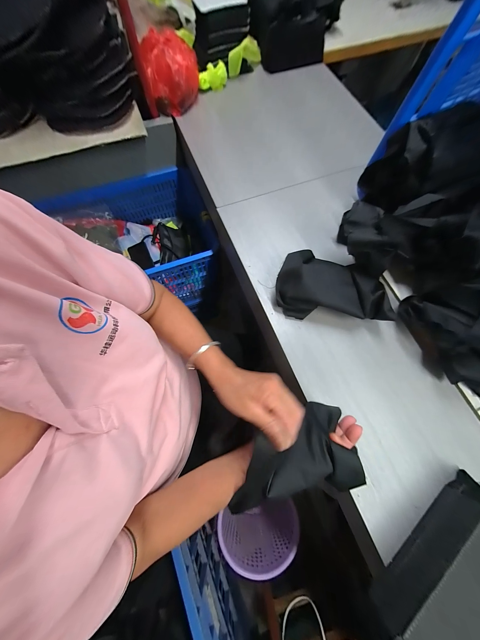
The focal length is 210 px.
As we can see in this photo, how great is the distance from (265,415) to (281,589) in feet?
2.98

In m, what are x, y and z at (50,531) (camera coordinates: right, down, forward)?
(-0.146, 0.164, 0.162)

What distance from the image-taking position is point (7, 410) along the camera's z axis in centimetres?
15.1

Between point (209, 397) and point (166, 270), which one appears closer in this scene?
point (209, 397)

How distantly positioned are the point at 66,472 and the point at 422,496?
20.79 inches

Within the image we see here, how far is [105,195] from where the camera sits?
777mm

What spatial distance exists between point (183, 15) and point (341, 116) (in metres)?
0.68

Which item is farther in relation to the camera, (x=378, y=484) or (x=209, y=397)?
(x=209, y=397)

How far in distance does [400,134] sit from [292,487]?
62.6cm

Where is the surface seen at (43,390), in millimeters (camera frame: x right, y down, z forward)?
(-147, 52, 157)

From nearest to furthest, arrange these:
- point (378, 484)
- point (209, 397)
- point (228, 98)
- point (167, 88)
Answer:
point (378, 484)
point (209, 397)
point (167, 88)
point (228, 98)

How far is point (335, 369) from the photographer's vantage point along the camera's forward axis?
17.40 inches

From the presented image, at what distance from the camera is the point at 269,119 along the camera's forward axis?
738 millimetres

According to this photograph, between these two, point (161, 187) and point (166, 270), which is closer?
point (166, 270)

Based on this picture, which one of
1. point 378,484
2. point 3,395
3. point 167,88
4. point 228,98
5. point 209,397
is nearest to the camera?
point 3,395

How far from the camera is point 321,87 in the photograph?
680 mm

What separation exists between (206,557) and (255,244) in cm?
99.1

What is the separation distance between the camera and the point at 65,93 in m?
0.58

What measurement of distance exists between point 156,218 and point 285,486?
101.8 cm

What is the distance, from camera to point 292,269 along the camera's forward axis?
43.0cm

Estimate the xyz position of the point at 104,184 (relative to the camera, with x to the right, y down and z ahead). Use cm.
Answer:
(-49.7, -49.5, 76.7)

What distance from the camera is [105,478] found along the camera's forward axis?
209 millimetres

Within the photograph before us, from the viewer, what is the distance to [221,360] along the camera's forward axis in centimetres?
31.8
